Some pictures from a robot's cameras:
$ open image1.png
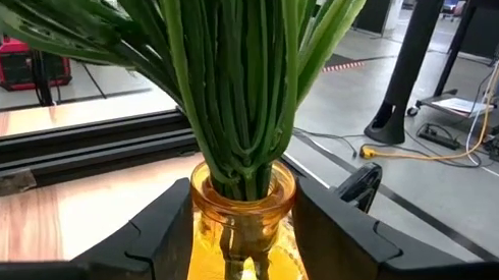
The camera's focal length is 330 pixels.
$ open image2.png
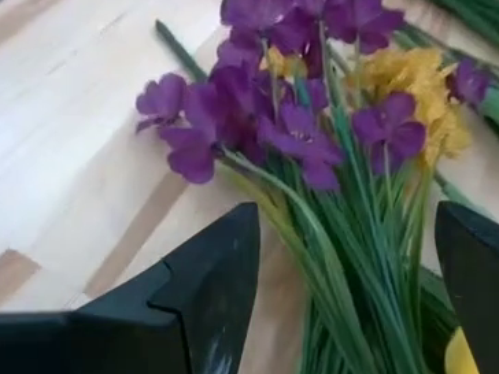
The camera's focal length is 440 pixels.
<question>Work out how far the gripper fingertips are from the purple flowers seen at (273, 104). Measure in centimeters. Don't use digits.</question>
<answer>eight centimetres</answer>
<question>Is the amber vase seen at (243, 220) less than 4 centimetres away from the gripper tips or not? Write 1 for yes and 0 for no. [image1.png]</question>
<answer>1</answer>
